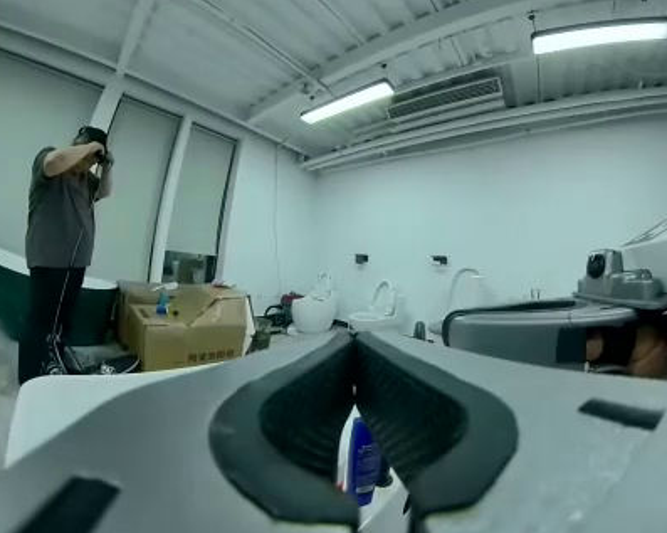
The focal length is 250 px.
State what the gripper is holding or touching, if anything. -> The gripper's jaws are closed together at the tips with nothing clearly held between them, though a blue bottle is visible just beyond.
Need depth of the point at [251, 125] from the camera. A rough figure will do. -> approx. 10 ft
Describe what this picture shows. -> A wide-angle view past dark gripper jaws shows a white-walled room with toilets along the far wall, a cardboard box, and a person standing at the left with hands raised to a headset.
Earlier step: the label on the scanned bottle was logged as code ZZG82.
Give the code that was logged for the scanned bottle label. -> ZZG82
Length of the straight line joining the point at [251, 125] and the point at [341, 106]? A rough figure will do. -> approx. 5 ft
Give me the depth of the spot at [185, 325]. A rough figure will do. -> approx. 6 ft
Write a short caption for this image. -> Gripper view of a room with toilets
